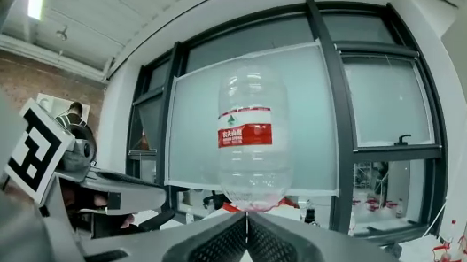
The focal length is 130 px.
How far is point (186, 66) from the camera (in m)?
1.463
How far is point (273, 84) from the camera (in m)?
0.369
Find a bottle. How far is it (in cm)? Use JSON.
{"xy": [254, 154], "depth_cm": 33.3}
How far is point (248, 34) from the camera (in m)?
1.194
